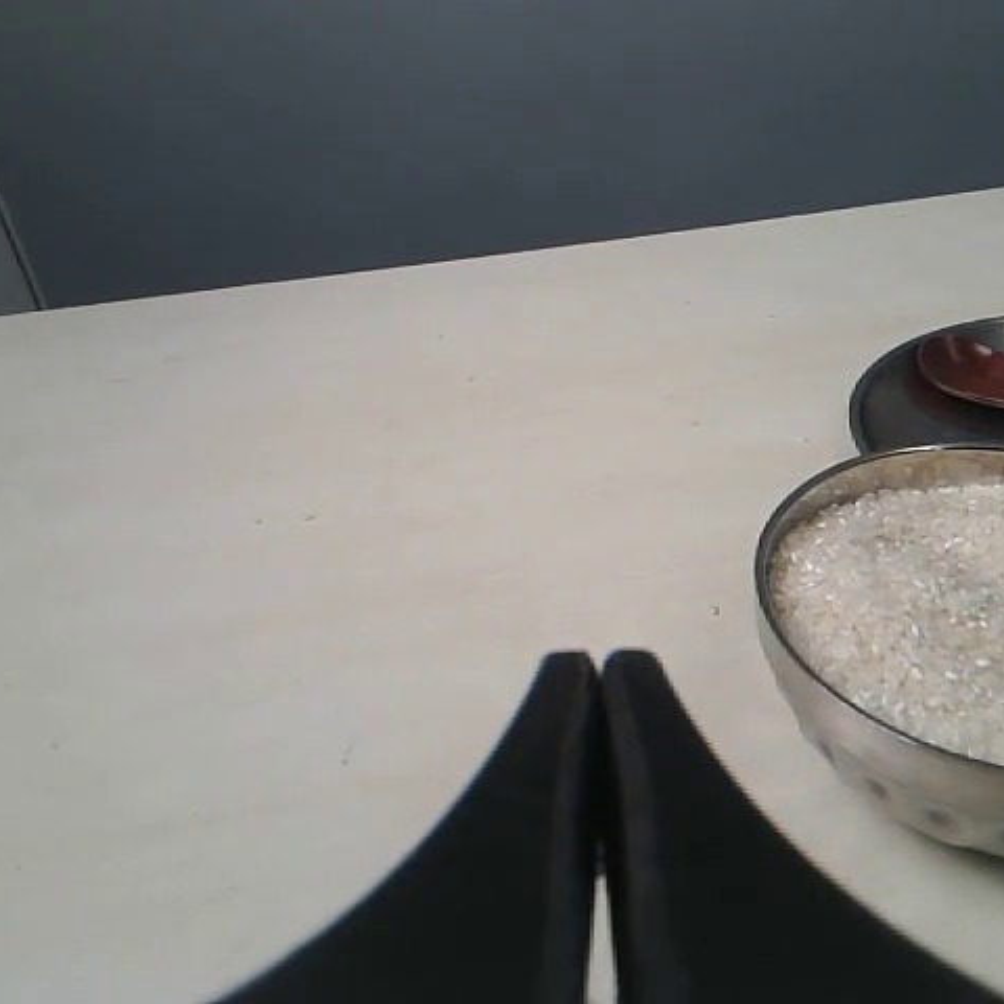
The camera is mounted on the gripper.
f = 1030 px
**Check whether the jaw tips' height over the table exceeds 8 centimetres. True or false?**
True

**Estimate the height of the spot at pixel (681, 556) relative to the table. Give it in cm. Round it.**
Its height is 0 centimetres.

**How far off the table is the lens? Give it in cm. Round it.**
The camera is at 26 centimetres.

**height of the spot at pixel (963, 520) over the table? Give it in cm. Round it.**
It's 5 centimetres up.

